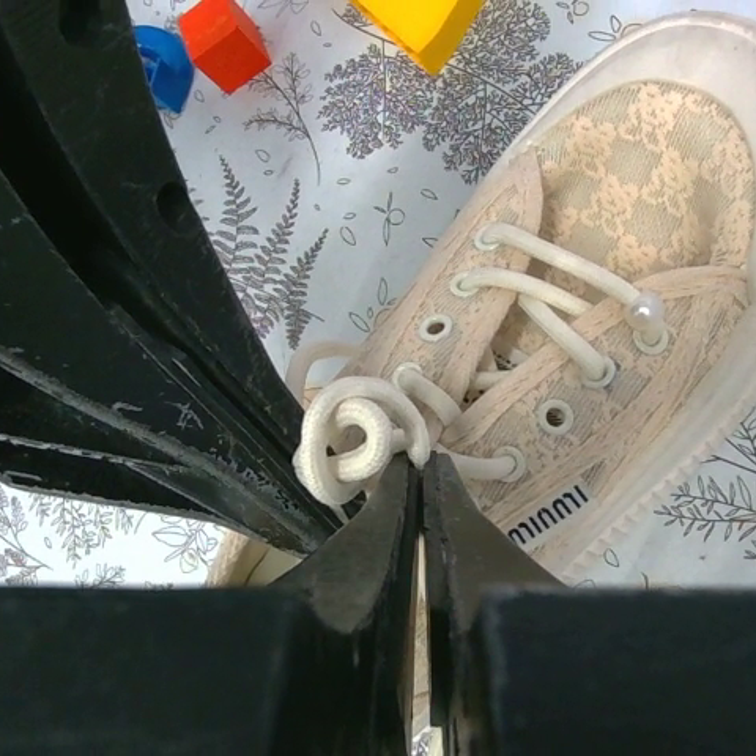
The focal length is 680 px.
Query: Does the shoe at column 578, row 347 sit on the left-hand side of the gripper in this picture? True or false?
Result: false
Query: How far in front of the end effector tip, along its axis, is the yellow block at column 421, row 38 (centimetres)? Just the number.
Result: 17.8
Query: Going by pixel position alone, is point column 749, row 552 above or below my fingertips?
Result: below
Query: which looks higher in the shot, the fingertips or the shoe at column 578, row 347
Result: the shoe at column 578, row 347
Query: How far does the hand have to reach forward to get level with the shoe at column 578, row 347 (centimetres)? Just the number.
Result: 2.9
